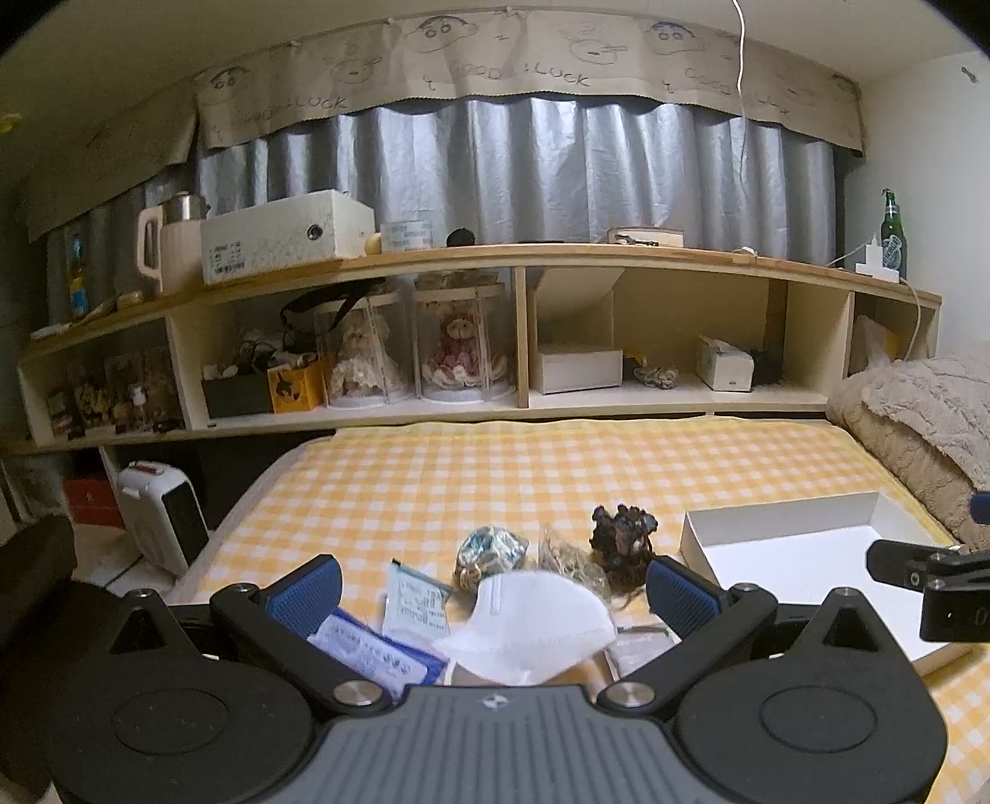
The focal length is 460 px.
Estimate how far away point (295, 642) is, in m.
0.073
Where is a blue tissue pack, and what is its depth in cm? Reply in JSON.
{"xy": [370, 652], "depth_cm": 31.6}
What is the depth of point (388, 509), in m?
0.579
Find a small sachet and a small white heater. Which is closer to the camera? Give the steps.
Small sachet: pixel (417, 597), depth ≈ 41.1 cm
Small white heater: pixel (165, 513), depth ≈ 68.4 cm
Compare the depths: 41.1 < 68.4
Closer to the camera: small sachet
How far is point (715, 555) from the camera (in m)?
0.474
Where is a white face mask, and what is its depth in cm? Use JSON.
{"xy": [531, 624], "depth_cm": 35.8}
